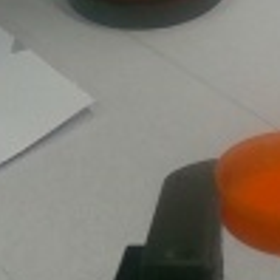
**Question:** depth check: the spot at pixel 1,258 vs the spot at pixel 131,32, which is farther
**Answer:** the spot at pixel 131,32

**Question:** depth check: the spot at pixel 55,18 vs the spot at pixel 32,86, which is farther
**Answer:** the spot at pixel 55,18

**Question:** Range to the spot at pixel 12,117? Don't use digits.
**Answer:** twenty-one centimetres

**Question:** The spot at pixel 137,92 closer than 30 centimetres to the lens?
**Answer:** yes

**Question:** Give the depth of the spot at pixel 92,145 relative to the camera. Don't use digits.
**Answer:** twenty centimetres

